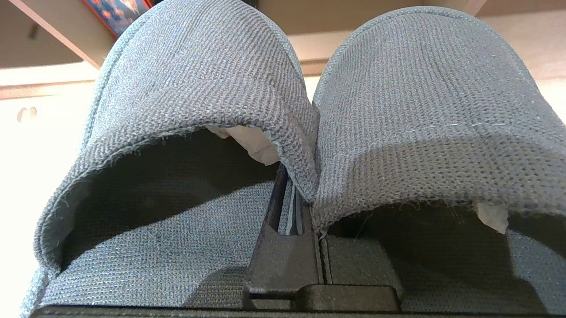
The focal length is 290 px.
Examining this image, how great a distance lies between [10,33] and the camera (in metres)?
0.74

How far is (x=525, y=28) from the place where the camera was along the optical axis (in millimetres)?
744

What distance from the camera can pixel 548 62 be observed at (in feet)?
2.36

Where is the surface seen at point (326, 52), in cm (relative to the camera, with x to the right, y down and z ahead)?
(9.5, -26.0, 67.0)

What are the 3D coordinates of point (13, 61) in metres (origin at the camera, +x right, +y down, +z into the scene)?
(-0.696, -0.262, 0.725)

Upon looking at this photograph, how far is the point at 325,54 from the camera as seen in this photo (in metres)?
0.67

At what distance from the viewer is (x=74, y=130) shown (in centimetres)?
73.4

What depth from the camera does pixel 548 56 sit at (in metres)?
0.72

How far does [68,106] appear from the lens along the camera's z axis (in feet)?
2.49

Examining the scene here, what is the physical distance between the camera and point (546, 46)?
73.0cm

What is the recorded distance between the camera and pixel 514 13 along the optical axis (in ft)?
2.48
